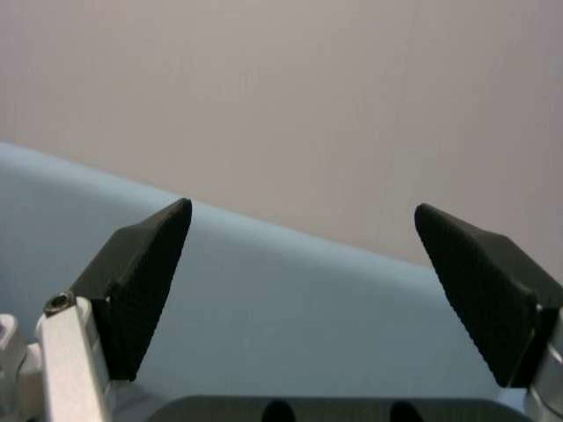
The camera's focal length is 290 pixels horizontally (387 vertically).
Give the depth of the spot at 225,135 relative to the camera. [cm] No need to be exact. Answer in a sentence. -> I'd estimate 79 centimetres.
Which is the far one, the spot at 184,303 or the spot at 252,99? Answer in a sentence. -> The spot at 252,99 is deeper.
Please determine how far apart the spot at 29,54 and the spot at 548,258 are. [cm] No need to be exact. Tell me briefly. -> Around 151 centimetres, point to point.
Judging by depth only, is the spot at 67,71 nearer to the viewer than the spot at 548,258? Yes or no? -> No.
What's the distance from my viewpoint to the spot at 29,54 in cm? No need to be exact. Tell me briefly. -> Depth: 87 centimetres.
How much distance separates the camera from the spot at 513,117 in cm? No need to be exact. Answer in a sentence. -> That's 68 centimetres.
